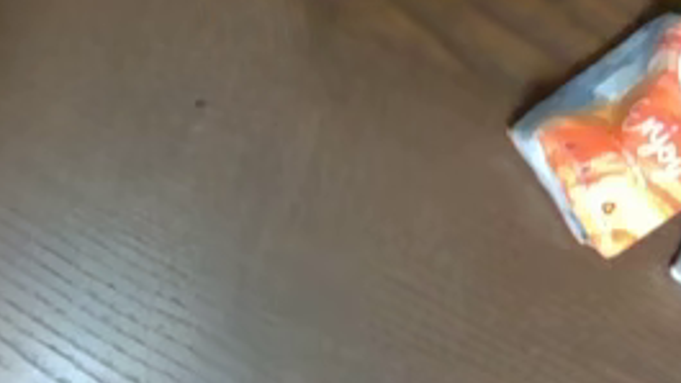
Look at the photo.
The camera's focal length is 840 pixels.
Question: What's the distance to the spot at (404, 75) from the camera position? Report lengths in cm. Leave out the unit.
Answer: 31.7

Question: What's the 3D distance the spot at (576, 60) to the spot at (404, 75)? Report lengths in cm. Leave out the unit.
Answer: 6.3

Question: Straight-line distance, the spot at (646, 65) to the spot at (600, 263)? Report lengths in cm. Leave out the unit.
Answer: 7.5

